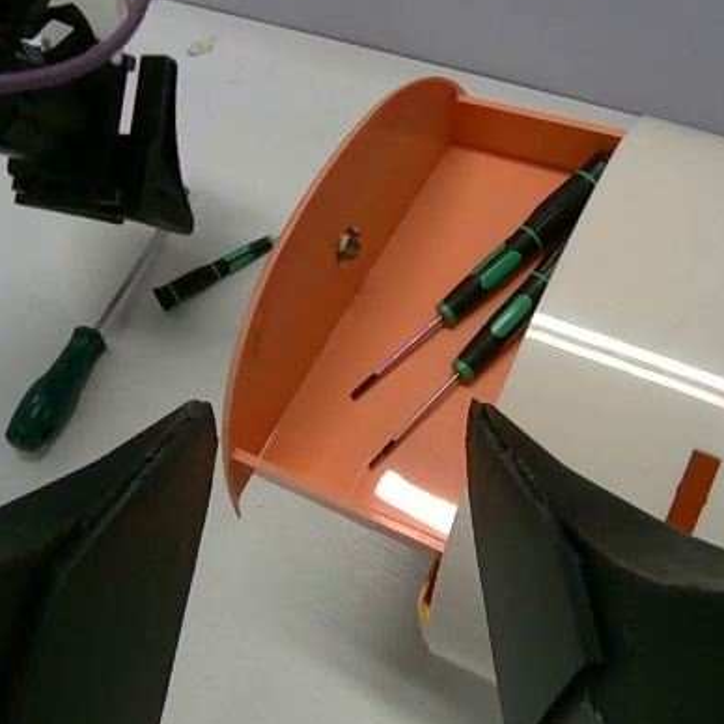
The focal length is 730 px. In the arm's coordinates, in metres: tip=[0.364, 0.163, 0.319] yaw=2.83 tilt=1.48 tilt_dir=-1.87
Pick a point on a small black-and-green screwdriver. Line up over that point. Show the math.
Small black-and-green screwdriver: at (512, 318)
Where the gripper would land: (451, 673)
Offset right in the image ≈ 0.043 m
Offset up in the image ≈ 0.091 m
Image right, in the arm's axes = (cos(yaw), sin(yaw)) = (cos(2.83), sin(2.83)) = (-0.952, 0.307)
Image up, in the arm's axes = (-sin(yaw), cos(yaw)) = (-0.307, -0.952)
Move = offset right · image right + offset up · image up = 0.043 · (-0.952, 0.307) + 0.091 · (-0.307, -0.952) = (-0.069, -0.073) m
New position = tip + move = (0.364, 0.163) + (-0.069, -0.073) = (0.295, 0.090) m
Distance to move = √((-0.069)² + (-0.073)²) = 0.100 m
Lined up before moving (within 0.02 m)? 0.100 ≥ 0.02, so no
